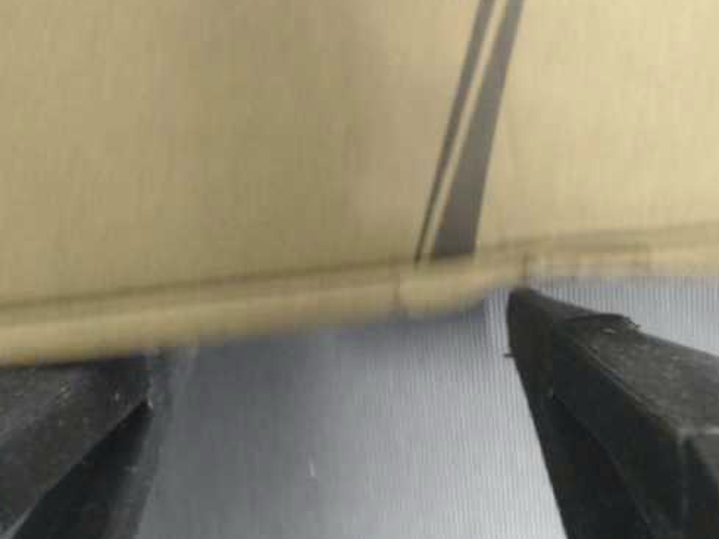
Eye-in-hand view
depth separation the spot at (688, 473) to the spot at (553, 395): 0.05 m.
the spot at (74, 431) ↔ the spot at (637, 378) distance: 0.07 m.
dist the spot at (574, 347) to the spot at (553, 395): 0.02 m.
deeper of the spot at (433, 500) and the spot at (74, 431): The spot at (433, 500).
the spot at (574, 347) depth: 0.12 m.
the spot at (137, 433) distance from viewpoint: 0.14 m.
